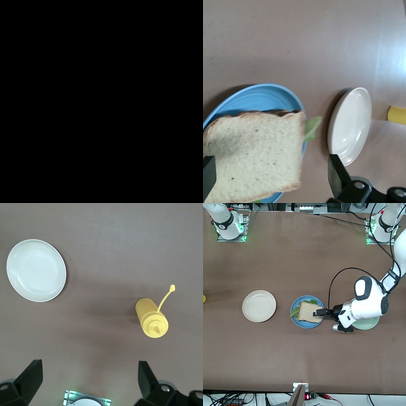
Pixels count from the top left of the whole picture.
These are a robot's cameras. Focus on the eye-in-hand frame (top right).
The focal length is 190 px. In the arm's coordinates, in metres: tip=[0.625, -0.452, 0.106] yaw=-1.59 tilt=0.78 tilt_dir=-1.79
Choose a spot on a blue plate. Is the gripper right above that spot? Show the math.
Blue plate: pixel (254, 96)
Going straight down, the gripper lands at: (228, 131)
Error right in the image ≈ 0.055 m
Error up in the image ≈ 0.026 m
Image right, in the arm's axes = (cos(yaw), sin(yaw)) = (cos(-1.59), sin(-1.59)) = (-0.019, -1.000)
Image up, in the arm's axes = (-sin(yaw), cos(yaw)) = (1.000, -0.019)
Move = error right × image right + error up × image up = 0.055 × (-0.019, -1.000) + 0.026 × (1.000, -0.019) = (0.025, -0.055) m
Goal = tip + move = (0.625, -0.452) + (0.025, -0.055) = (0.650, -0.507) m
Distance to move = √(0.025² + (-0.055)²) = 0.060 m
Lined up (within 0.02 m)? 0.060 ≥ 0.02, so no
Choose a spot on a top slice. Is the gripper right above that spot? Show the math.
Top slice: pixel (254, 154)
Going straight down, the gripper lands at: (228, 131)
Error right in the image ≈ 0.021 m
Error up in the image ≈ -0.032 m
Image right, in the arm's axes = (cos(yaw), sin(yaw)) = (cos(-1.59), sin(-1.59)) = (-0.019, -1.000)
Image up, in the arm's axes = (-sin(yaw), cos(yaw)) = (1.000, -0.019)
Move = error right × image right + error up × image up = 0.021 × (-0.019, -1.000) + (-0.032) × (1.000, -0.019) = (-0.032, -0.020) m
Goal = tip + move = (0.625, -0.452) + (-0.032, -0.020) = (0.593, -0.472) m
Distance to move = √((-0.032)² + (-0.020)²) = 0.038 m
Lined up (within 0.02 m)? 0.038 ≥ 0.02, so no
